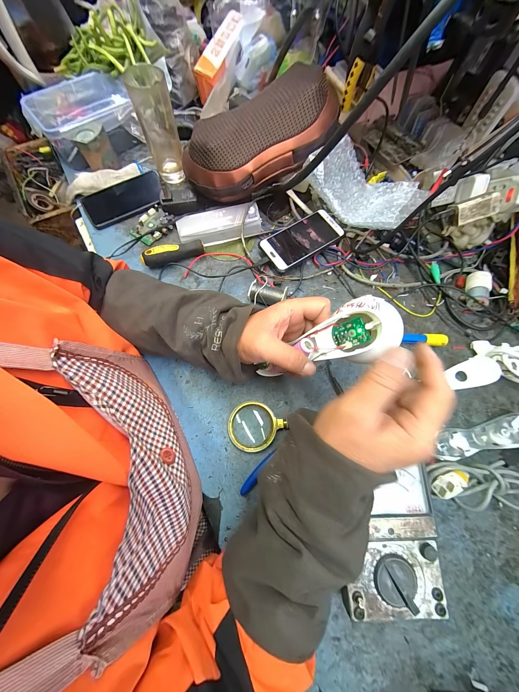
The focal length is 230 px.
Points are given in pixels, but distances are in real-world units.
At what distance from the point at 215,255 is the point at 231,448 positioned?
1.114 feet

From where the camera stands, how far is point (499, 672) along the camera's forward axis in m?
0.268

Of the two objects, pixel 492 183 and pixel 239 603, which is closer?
pixel 239 603

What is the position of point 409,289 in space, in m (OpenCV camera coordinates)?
(0.275, -0.103, 0.427)

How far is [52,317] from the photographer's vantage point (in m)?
0.194

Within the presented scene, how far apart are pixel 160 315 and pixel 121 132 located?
1.690 feet

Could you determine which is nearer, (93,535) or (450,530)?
(93,535)

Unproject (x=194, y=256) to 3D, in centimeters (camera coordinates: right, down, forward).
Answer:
(-12.1, -16.7, 43.7)

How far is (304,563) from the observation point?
18.5 centimetres

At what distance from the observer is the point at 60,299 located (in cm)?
23.0

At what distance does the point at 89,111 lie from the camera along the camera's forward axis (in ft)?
1.548

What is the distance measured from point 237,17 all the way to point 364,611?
103.9 cm

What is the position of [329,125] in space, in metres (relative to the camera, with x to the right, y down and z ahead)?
(0.115, -0.364, 0.385)

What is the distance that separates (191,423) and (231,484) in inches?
3.95

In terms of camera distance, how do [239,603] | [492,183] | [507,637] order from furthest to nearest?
[492,183] → [507,637] → [239,603]

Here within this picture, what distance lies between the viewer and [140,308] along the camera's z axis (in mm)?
278

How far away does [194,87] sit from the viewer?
1.821 feet

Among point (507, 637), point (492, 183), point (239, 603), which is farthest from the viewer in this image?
point (492, 183)

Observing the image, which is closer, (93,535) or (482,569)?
(93,535)

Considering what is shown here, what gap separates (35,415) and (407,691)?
47.2 centimetres

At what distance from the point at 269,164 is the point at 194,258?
0.673ft

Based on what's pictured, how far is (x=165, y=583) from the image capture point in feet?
0.704

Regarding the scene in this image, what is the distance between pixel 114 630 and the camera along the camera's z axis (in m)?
0.158
